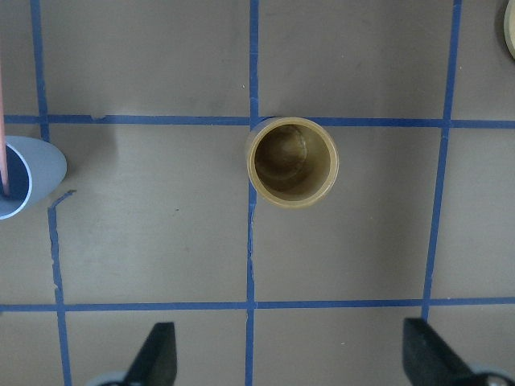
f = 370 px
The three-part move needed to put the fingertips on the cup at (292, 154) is 2.7 centimetres right, 7.1 centimetres up and 29.4 centimetres forward.
